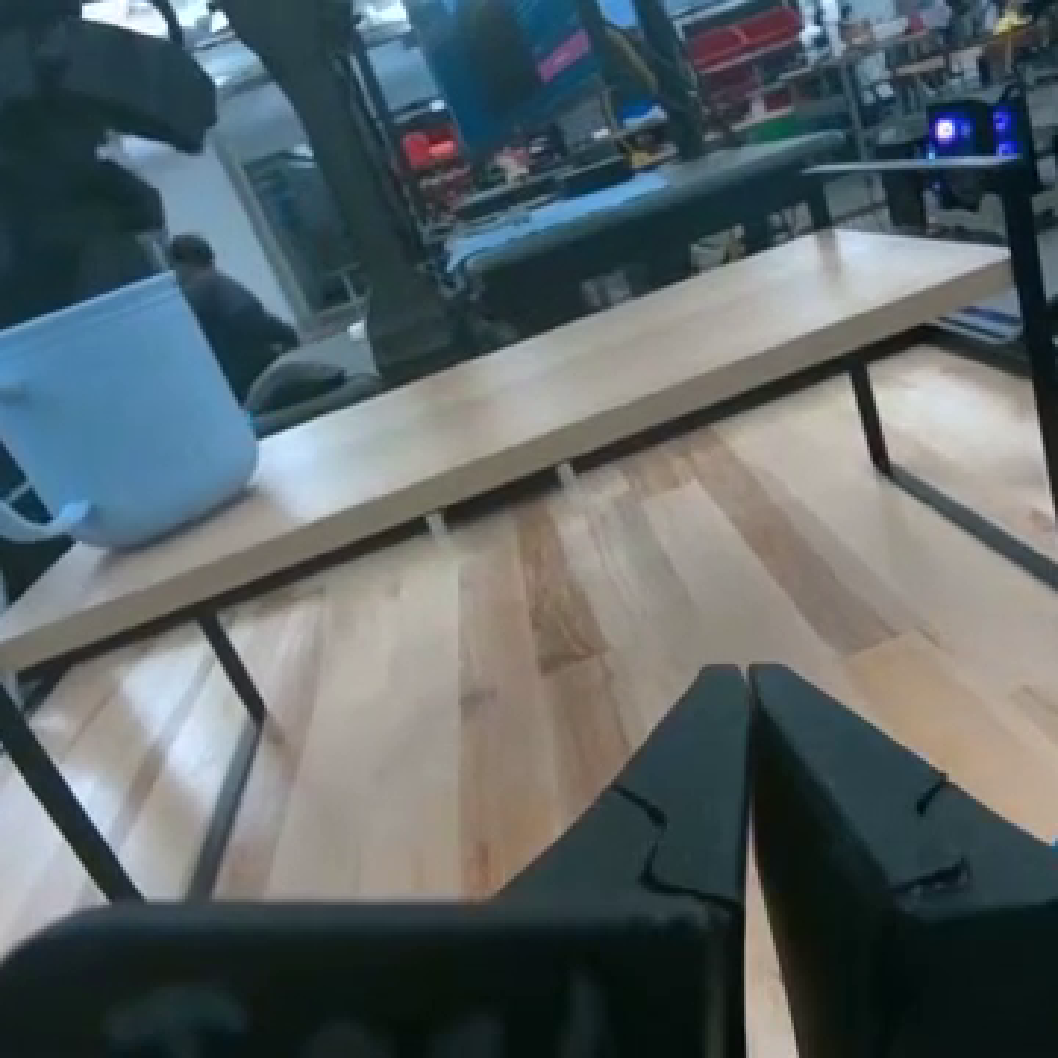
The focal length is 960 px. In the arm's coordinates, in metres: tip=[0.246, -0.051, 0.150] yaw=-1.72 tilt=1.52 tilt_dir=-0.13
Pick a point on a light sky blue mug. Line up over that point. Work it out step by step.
Light sky blue mug: pixel (95, 383)
Going straight down, the gripper lands: below the image
Offset right in the image ~ -0.210 m
Offset up in the image ~ 0.237 m
Image right, in the arm's axes = (cos(yaw), sin(yaw)) = (cos(-1.72), sin(-1.72)) = (-0.149, -0.989)
Image up, in the arm's axes = (-sin(yaw), cos(yaw)) = (0.989, -0.149)
Move = offset right * image right + offset up * image up = -0.210 * (-0.149, -0.989) + 0.237 * (0.989, -0.149) = (0.266, 0.172) m
Goal = tip + move = (0.246, -0.051) + (0.266, 0.172) = (0.512, 0.121) m
Length of the move = sqrt(0.266**2 + 0.172**2) = 0.317 m
Lined up already (within 0.02 m)? 0.317 >= 0.02, so no
